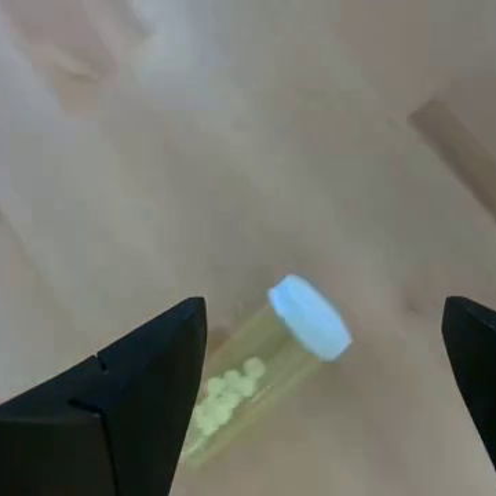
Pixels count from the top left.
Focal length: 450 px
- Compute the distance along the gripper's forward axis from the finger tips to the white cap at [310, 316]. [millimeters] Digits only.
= 23
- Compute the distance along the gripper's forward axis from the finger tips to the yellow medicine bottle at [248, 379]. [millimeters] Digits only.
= 27
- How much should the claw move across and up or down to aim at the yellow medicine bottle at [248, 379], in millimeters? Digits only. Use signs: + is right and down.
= -25, 38
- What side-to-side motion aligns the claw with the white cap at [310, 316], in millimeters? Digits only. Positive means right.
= -5
